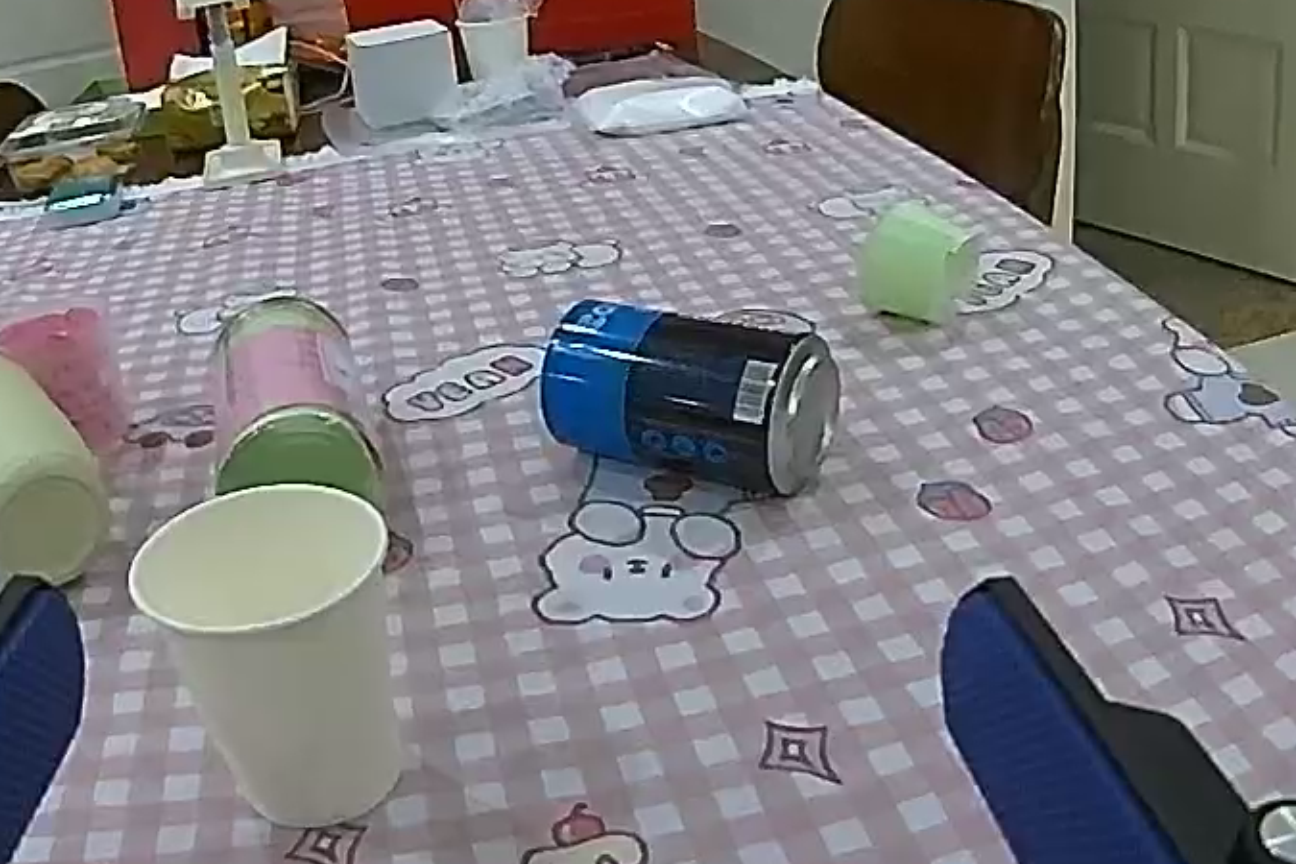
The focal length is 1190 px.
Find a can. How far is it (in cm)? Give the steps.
Pixel: (720, 400)
Endpoints: (542, 373), (832, 420)
Size in the image = sqrt((832 - 542)^2 + (420 - 373)^2) = 294 px
Physical size: about 12.0 cm
Distance = focal length * physical size / size in the image = 1190 * 12.0 / 294 = 48.6 cm
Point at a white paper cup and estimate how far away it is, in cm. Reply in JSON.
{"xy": [315, 626], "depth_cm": 29.2}
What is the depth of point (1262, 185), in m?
2.14
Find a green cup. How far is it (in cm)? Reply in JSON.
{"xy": [912, 271], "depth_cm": 57.0}
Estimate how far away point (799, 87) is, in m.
1.09
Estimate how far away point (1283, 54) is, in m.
2.02
